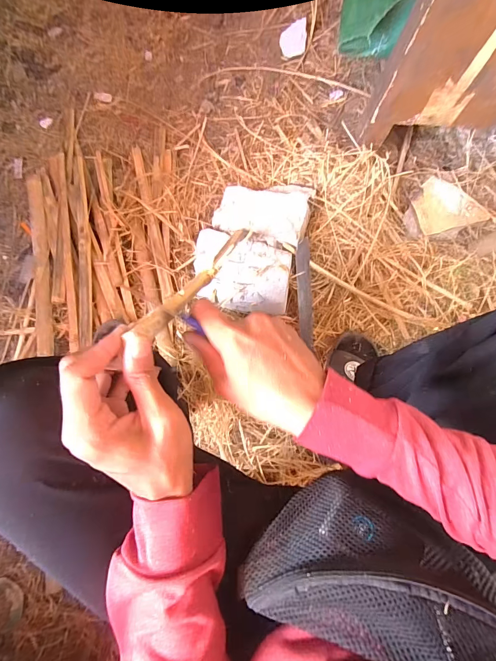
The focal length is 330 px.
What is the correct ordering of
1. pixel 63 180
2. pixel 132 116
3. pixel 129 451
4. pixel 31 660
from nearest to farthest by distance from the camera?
1. pixel 129 451
2. pixel 31 660
3. pixel 63 180
4. pixel 132 116

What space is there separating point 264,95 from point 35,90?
0.62 metres

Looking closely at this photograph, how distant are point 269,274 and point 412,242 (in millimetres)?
327

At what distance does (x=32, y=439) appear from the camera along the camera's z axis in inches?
9.03

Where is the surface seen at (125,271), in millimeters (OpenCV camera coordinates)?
(-275, -133, 750)

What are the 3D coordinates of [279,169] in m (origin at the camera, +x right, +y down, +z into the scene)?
(0.074, -0.378, 0.781)

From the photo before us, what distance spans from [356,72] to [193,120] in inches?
17.21

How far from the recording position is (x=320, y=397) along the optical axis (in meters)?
0.24

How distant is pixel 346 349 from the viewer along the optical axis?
0.69 meters

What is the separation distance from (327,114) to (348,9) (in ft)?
0.68

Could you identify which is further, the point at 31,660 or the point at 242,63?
the point at 242,63

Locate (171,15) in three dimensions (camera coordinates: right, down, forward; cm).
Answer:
(-21.0, -86.7, 91.3)

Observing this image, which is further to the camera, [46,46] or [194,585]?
[46,46]

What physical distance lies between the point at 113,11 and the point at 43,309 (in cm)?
85.5

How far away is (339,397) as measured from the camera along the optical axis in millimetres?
244

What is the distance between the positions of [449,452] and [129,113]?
1013 millimetres

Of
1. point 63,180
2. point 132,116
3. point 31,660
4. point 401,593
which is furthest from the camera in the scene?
point 132,116

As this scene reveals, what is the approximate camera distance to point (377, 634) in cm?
23.6

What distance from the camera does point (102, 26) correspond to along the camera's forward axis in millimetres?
916

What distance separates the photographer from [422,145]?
0.87 metres

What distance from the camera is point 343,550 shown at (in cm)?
26.9

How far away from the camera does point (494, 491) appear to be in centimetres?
22.4

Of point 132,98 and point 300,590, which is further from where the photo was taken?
point 132,98
